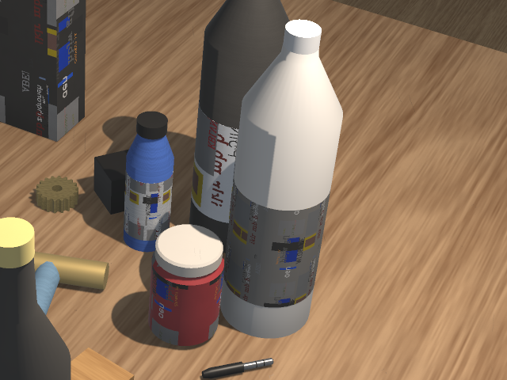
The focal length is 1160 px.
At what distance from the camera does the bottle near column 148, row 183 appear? 113.6 centimetres
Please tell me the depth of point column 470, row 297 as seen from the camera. 118.1 centimetres
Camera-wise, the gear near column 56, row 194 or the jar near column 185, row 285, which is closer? the jar
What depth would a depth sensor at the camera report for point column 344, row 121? 142.1 centimetres
